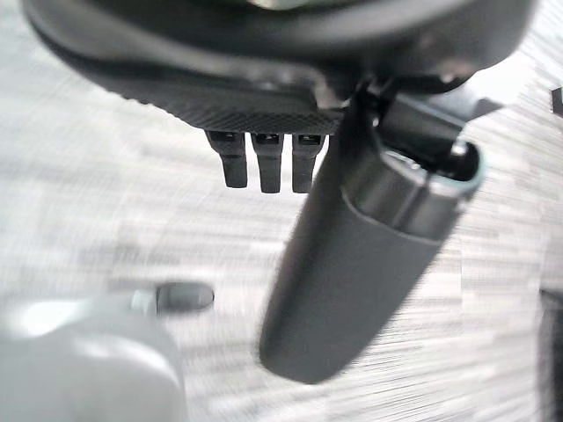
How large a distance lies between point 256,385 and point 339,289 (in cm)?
62.4

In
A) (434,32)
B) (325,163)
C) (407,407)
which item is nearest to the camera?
(434,32)

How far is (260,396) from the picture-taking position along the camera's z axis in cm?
58.5

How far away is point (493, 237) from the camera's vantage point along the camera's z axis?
2.962ft

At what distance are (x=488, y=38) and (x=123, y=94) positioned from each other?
73 mm

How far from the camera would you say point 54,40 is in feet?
0.165

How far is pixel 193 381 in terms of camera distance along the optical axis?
532 mm

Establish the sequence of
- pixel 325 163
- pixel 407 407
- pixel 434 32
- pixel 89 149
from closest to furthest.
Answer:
pixel 434 32
pixel 325 163
pixel 89 149
pixel 407 407

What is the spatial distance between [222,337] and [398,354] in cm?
50.6

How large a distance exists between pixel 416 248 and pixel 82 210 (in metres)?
0.603

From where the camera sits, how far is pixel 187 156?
559mm

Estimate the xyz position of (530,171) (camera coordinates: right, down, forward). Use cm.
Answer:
(88.1, -18.5, 99.5)

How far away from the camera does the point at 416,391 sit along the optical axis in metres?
0.771

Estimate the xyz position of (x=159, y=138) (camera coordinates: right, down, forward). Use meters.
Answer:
(-0.275, -0.169, 0.545)

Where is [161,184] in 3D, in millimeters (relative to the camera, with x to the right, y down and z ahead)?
(-268, -75, 539)

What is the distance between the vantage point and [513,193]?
95.1cm

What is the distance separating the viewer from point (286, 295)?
7.8 centimetres

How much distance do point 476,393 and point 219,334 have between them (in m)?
0.854

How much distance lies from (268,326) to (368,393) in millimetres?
780

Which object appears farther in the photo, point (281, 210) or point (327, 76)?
point (281, 210)

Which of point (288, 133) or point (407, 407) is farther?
point (407, 407)

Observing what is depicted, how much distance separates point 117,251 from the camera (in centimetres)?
50.6

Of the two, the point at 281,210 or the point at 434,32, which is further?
the point at 281,210
